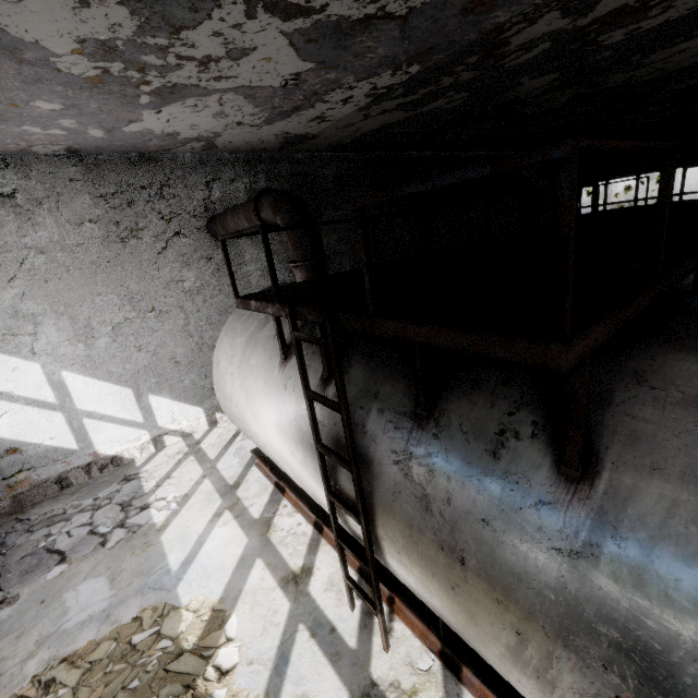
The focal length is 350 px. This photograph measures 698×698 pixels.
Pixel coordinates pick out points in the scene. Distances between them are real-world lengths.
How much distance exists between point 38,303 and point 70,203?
2178 millimetres

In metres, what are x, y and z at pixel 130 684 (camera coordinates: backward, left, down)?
(-3.89, 2.44, 3.73)

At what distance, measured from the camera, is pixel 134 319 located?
27.1 feet

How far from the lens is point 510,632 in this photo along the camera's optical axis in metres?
2.22

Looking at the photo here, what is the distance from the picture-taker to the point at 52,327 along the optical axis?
7395 millimetres

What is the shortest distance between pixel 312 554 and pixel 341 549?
1.70 m

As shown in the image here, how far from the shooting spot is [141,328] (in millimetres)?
8391

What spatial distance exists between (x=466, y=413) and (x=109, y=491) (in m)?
8.32

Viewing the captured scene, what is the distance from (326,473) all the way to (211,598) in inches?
121

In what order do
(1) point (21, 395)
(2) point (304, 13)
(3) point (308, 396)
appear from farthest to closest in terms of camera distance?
(1) point (21, 395)
(2) point (304, 13)
(3) point (308, 396)

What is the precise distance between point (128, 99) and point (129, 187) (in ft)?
9.91

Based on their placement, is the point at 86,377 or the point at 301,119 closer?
the point at 301,119

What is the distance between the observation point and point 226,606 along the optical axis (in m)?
4.75

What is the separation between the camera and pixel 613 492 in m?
1.84

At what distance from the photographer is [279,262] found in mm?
10273

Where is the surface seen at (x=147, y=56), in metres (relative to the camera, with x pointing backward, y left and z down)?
(-4.22, 2.43, -3.54)

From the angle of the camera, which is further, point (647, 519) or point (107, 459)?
point (107, 459)

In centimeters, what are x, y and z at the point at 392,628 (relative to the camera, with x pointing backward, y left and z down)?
(-420, -52, 337)

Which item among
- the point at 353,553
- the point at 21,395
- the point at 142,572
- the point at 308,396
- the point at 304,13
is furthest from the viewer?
the point at 21,395

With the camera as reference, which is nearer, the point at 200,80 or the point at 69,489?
the point at 200,80

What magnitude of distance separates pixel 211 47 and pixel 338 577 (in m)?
7.10

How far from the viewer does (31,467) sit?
7555mm

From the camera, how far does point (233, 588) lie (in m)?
5.02
